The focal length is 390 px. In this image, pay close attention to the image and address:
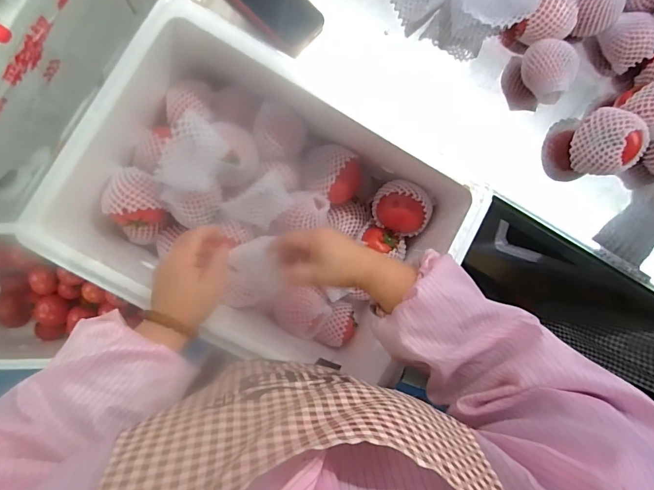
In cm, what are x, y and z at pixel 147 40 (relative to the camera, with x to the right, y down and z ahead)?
(-22.0, -25.2, 46.8)

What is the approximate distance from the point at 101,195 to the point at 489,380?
53.7cm

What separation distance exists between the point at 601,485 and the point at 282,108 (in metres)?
0.524

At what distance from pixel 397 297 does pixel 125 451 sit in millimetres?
280

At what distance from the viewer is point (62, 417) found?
12.99 inches

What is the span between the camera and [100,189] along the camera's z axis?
21.19 inches

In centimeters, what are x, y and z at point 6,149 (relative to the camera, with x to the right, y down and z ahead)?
(-56.6, -16.9, 67.9)

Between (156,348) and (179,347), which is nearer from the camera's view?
(156,348)

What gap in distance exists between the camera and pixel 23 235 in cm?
46.5

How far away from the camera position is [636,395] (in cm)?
32.8

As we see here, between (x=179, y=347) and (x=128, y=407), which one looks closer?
(x=128, y=407)

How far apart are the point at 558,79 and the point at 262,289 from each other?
0.526m

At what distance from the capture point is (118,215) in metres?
0.533

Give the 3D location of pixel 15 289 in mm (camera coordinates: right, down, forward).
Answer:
(-874, 124, 1099)

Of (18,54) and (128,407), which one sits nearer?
(128,407)

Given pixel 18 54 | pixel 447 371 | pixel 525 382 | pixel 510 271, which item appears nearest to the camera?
pixel 525 382

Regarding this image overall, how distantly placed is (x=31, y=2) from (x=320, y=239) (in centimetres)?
56.4

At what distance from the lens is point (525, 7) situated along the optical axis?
1.700ft

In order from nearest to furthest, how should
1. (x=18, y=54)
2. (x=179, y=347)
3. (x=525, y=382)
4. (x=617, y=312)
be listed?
(x=525, y=382) → (x=179, y=347) → (x=18, y=54) → (x=617, y=312)

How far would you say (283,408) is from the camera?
28.1 cm

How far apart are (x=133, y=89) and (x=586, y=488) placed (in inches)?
23.28

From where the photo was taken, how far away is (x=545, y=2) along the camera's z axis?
1.762ft

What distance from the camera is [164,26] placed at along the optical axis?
46.6 cm
